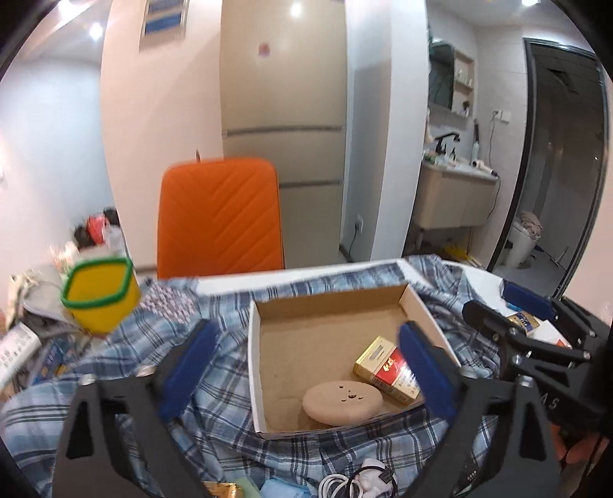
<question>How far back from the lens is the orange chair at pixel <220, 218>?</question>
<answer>571 millimetres.</answer>
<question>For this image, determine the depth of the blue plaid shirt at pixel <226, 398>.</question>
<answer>229 millimetres.</answer>
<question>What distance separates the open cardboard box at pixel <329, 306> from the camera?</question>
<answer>338 millimetres.</answer>
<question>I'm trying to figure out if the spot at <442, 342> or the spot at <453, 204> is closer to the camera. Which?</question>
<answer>The spot at <442, 342>.</answer>
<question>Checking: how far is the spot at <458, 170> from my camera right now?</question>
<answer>1150 millimetres.</answer>
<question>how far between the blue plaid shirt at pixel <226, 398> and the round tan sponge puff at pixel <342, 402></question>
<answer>137 millimetres.</answer>
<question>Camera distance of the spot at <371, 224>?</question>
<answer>1327 millimetres.</answer>
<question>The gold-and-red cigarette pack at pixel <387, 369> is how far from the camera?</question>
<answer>241 millimetres.</answer>
